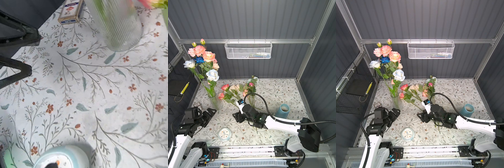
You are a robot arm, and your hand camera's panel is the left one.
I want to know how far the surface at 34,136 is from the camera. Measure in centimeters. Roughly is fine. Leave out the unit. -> 37
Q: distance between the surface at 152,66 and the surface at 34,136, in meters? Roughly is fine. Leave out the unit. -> 0.26
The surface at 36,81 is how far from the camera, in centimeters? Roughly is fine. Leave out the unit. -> 44
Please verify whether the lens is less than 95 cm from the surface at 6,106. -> Yes.
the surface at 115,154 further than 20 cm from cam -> Yes.
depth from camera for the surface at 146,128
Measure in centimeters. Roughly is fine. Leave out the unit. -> 26
